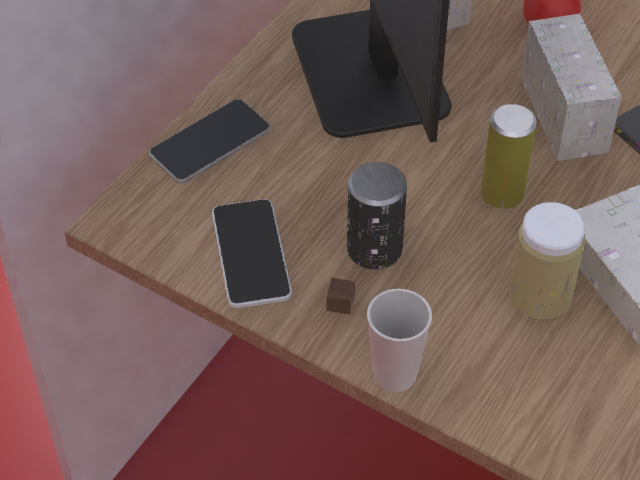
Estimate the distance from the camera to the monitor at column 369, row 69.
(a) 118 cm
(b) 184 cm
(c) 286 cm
(b)
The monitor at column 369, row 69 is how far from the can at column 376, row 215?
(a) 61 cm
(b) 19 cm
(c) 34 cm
(c)
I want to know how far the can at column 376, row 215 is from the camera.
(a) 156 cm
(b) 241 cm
(a)
